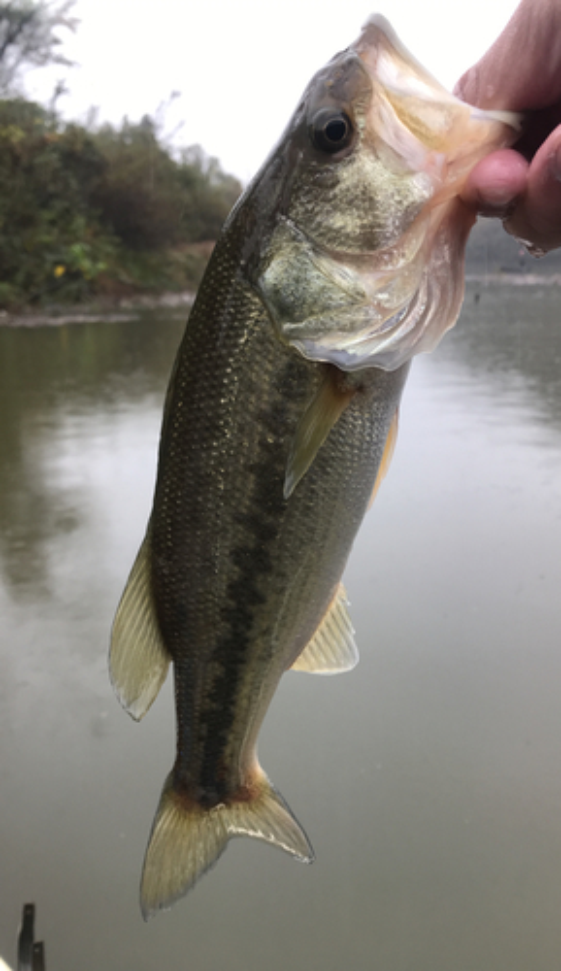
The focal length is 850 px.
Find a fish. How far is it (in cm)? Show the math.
Position in the image: (288, 428)
Endpoints: (148, 909), (396, 39)
Span in pixels = √((396 - 148)² + (909 - 39)²) = 905 px
Actual span ≈ 31.0 cm
Depth = focal length × actual span / span in pixels = 850 × 31.0 / 905 = 29.1 cm
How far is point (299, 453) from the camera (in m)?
0.279
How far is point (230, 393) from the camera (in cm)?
29.0
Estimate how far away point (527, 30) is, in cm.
29.9
